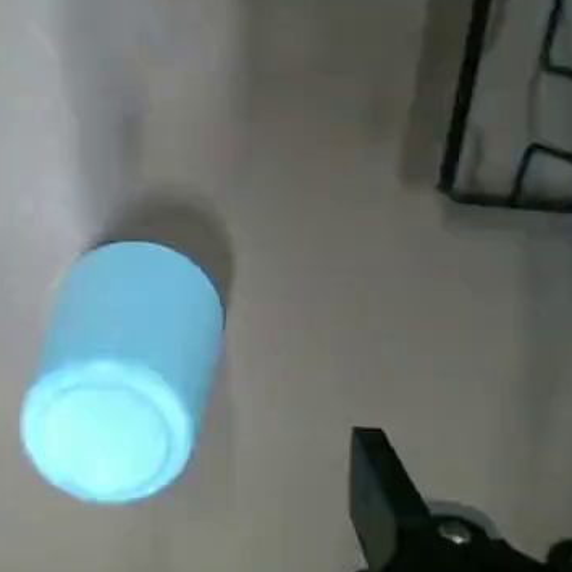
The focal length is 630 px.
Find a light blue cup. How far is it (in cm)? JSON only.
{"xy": [115, 399], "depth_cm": 18.5}
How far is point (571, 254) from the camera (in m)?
0.260
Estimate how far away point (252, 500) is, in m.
0.303
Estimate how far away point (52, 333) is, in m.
0.215
